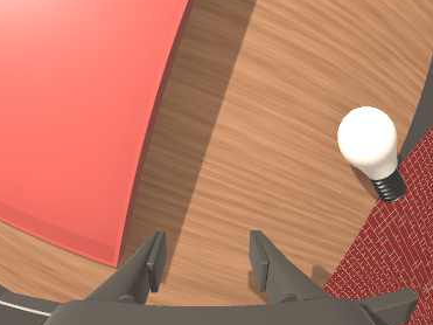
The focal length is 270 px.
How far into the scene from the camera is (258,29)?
114 millimetres

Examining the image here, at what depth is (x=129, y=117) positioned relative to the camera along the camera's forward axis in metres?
0.119

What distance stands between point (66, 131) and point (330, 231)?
15.3cm

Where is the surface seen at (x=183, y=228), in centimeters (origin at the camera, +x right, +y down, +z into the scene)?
(-1.7, 3.5, 13.6)

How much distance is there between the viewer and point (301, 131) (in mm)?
126

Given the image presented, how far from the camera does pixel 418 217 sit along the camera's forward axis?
1014 millimetres

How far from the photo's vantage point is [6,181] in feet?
0.405

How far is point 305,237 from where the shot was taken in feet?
0.458

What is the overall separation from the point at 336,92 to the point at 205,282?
5.01 inches

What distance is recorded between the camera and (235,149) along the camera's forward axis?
0.416 feet

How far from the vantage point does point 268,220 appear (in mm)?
136

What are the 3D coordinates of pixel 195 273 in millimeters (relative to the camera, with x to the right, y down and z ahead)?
(-12, 63, 143)

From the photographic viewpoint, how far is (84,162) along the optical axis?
0.403 ft

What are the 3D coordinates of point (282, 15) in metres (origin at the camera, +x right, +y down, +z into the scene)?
(0.032, -0.071, 0.112)
